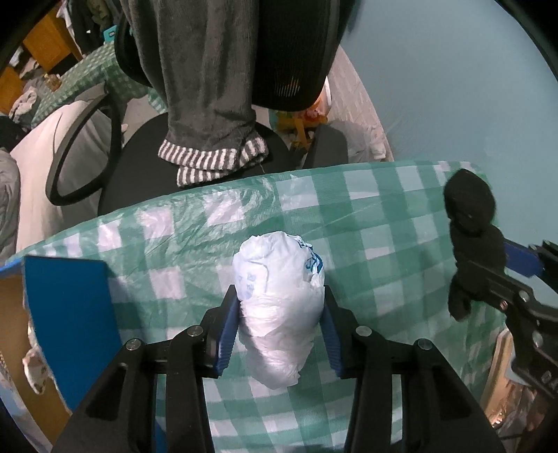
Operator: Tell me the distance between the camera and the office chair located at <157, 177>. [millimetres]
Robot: 419 millimeters.
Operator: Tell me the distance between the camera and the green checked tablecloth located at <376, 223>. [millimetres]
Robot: 202 millimeters.
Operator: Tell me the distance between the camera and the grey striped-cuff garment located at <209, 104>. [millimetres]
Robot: 370 millimeters.
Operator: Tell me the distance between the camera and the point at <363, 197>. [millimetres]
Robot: 204 millimeters.
